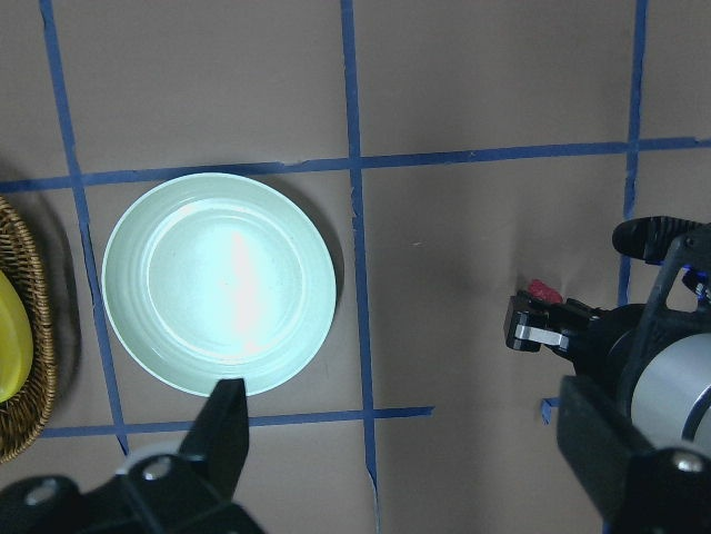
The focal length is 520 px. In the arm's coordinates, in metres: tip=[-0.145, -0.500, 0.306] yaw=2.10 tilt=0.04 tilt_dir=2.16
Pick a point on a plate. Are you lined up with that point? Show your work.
Plate: pixel (218, 278)
Spot straight below the gripper: (372, 239)
Gap right in the image: about -0.137 m
Gap up in the image: about -0.031 m
Image right, in the arm's axes = (cos(yaw), sin(yaw)) = (cos(2.10), sin(2.10)) = (-0.505, 0.863)
Image up, in the arm's axes = (-sin(yaw), cos(yaw)) = (-0.863, -0.505)
Move = gap right * image right + gap up * image up = -0.137 * (-0.505, 0.863) + (-0.031) * (-0.863, -0.505) = (0.096, -0.103) m
Target = tip + move = (-0.145, -0.500) + (0.096, -0.103) = (-0.049, -0.603) m
Distance to move = sqrt(0.096^2 + (-0.103)^2) = 0.141 m
Lined up (within 0.02 m)? 0.141 >= 0.02, so no
